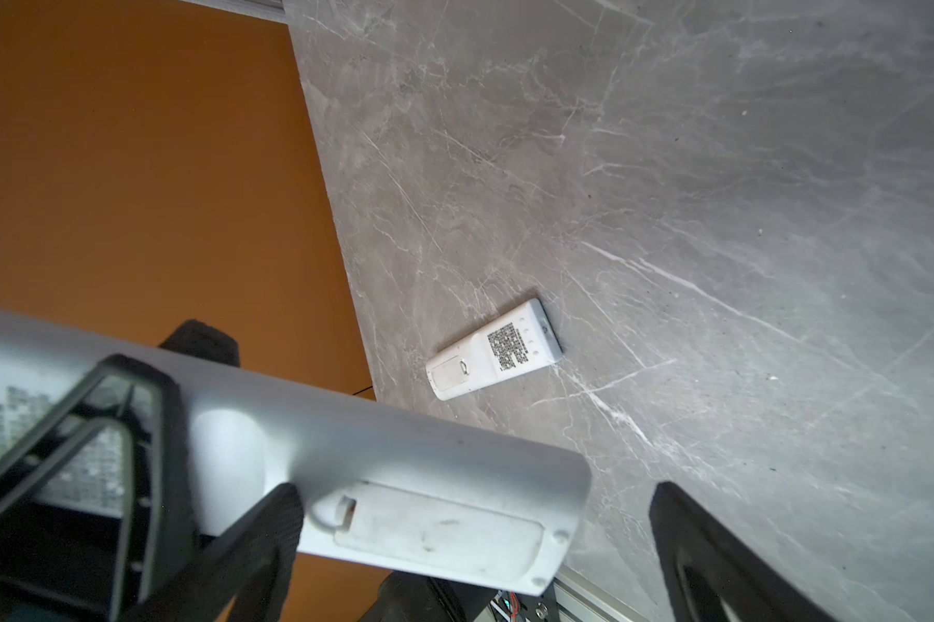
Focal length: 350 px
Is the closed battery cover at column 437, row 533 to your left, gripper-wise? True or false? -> true
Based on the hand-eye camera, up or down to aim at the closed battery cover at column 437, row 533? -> Down, toward the closed battery cover at column 437, row 533.
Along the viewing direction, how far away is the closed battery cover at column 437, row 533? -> It's about 10.3 cm away.
